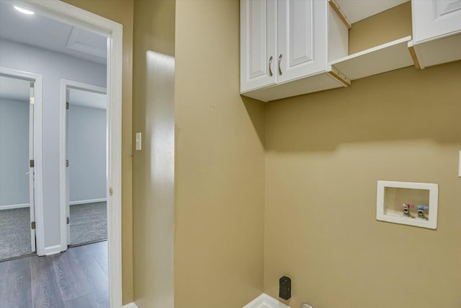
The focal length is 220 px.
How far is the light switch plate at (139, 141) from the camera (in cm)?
164.3
